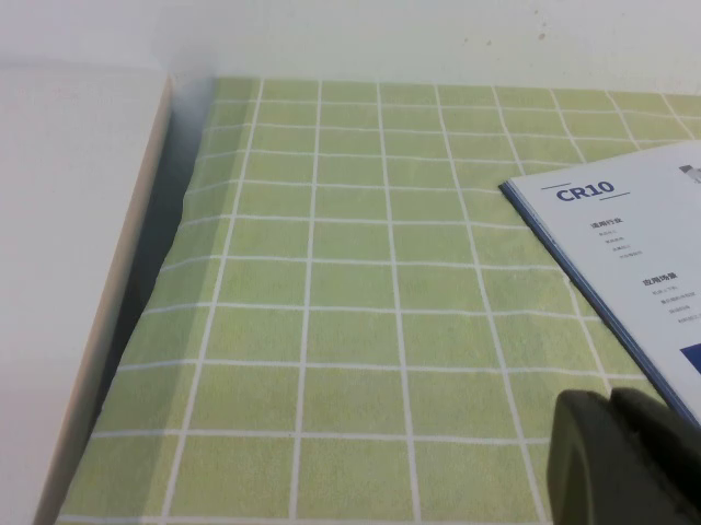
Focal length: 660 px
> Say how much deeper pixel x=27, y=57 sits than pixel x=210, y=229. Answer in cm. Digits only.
17.2
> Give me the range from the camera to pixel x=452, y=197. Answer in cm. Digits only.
45.7
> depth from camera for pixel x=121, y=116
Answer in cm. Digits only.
53.1
